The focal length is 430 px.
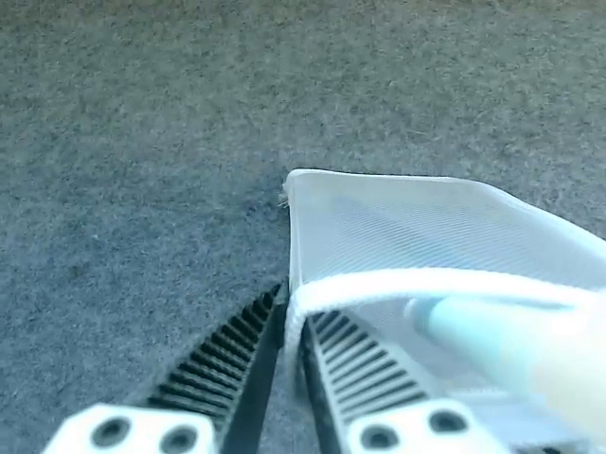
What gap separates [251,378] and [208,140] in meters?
0.260

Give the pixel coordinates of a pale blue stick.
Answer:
(501, 345)

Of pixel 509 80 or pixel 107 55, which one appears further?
pixel 107 55

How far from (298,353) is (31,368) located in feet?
0.801

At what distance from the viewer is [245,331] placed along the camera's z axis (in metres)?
0.112

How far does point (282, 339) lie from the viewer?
0.407 ft

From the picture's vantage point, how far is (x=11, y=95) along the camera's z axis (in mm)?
362

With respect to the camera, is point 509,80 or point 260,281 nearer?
point 260,281

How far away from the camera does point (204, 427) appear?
73 millimetres

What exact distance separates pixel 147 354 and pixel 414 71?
281 millimetres

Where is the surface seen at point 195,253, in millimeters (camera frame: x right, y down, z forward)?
(-74, 17, 294)

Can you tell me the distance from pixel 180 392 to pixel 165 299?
20.8 cm

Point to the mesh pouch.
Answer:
[426,236]

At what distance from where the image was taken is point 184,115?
33.8 cm

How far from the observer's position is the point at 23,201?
0.322m

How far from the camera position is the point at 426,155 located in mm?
306

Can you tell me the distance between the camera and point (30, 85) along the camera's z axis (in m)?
0.364

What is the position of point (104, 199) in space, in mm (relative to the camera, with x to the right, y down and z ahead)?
(-146, -21, 317)

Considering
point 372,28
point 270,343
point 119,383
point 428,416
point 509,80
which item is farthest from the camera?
point 372,28
